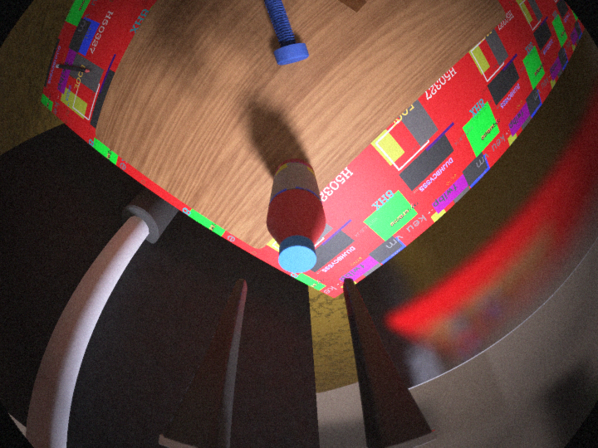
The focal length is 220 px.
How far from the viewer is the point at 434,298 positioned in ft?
1.294

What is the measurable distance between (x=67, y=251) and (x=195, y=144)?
27.8 cm

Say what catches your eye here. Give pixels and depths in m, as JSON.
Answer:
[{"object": "bolt", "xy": [285, 35], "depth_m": 0.173}, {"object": "bottle", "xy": [296, 215], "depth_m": 0.184}]

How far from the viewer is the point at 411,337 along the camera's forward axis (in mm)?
386

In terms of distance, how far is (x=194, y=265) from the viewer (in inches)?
15.29

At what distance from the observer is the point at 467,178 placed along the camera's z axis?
0.306 metres

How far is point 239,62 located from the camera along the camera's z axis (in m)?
0.209

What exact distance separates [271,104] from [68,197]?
0.410 meters

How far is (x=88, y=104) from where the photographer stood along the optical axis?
0.652ft

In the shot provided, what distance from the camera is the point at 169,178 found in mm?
294

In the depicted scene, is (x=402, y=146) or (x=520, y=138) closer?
(x=402, y=146)

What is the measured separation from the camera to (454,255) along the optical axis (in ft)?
1.327

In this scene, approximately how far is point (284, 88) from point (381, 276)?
517 mm

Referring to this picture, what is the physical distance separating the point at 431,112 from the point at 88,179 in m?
0.639

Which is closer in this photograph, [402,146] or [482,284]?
[402,146]

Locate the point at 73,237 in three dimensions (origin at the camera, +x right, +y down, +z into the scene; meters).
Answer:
(-0.374, 0.023, 0.217)

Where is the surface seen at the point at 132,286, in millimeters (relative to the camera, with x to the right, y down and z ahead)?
(-267, 101, 265)
